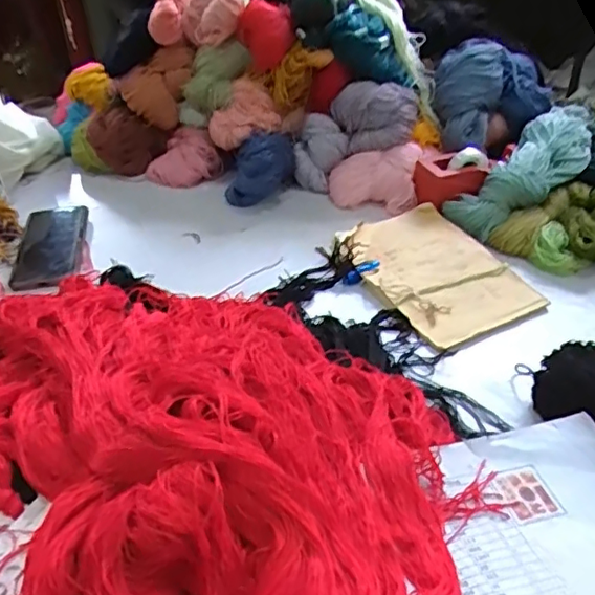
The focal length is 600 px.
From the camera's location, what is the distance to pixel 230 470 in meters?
0.387

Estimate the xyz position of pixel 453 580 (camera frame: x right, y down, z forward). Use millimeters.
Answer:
(90, 163, 347)

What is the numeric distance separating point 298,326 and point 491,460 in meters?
0.206

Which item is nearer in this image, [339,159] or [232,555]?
[232,555]

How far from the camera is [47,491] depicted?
444 millimetres

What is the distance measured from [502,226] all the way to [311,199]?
0.847 feet

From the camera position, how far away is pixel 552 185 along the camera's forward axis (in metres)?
0.728

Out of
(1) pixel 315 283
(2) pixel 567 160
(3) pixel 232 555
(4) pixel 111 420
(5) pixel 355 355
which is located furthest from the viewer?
(2) pixel 567 160

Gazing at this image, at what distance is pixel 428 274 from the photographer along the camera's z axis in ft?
2.146

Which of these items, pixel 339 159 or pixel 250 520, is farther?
pixel 339 159

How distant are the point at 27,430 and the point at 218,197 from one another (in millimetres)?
438

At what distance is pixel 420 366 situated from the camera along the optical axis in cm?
56.5

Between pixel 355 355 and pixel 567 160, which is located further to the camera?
pixel 567 160

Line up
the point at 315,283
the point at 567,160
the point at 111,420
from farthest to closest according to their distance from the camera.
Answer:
the point at 567,160, the point at 315,283, the point at 111,420

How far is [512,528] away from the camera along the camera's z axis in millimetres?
407

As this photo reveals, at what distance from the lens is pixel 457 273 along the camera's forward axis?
0.655 meters

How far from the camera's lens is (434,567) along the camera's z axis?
0.367m

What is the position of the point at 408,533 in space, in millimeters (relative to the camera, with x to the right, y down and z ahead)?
(71, 152, 387)

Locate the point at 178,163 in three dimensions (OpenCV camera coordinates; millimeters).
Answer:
(-175, -197, 885)

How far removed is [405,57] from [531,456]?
1.863ft

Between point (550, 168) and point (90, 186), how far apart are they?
62.2 centimetres

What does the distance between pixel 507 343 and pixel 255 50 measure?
1.722ft

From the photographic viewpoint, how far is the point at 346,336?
1.878 ft
